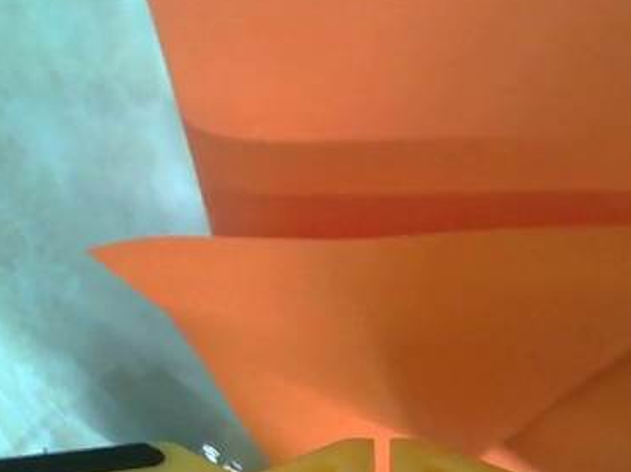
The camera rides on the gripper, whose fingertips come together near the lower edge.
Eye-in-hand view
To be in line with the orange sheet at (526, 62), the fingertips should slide 15 millimeters to the right.
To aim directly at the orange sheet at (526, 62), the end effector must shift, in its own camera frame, up.
